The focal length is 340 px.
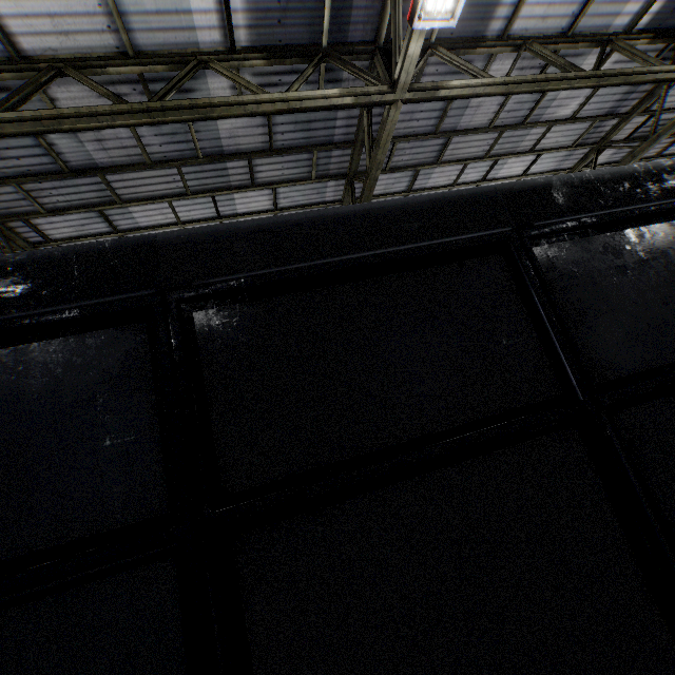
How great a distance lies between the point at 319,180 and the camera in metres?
8.19

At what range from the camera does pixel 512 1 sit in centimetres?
556

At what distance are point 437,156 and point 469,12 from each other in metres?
3.16

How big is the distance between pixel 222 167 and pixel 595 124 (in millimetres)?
9791

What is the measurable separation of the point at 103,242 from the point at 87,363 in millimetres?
605

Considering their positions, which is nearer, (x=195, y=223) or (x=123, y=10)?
(x=123, y=10)

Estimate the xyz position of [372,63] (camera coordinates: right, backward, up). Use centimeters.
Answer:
(61, -585, 474)

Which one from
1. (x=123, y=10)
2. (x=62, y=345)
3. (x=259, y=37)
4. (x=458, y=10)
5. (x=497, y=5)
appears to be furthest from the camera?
(x=497, y=5)

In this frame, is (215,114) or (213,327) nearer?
(213,327)

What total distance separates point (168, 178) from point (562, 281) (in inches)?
300

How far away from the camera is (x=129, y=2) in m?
4.34

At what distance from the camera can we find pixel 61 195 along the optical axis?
6.77 meters

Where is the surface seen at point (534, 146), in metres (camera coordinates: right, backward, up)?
(5.32, -9.13, 5.18)

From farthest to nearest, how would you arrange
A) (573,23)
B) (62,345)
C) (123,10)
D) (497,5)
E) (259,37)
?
1. (573,23)
2. (497,5)
3. (259,37)
4. (123,10)
5. (62,345)

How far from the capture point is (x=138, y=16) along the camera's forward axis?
14.8 feet

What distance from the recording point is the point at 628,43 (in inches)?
255

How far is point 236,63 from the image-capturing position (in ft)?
17.0

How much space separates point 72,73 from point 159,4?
5.01ft

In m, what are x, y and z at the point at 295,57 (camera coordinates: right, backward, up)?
(-0.66, -5.33, 4.42)

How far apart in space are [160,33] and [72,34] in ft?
3.62

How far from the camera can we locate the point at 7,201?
6586mm

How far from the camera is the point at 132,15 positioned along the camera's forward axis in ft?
14.7

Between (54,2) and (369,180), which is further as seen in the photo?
(369,180)
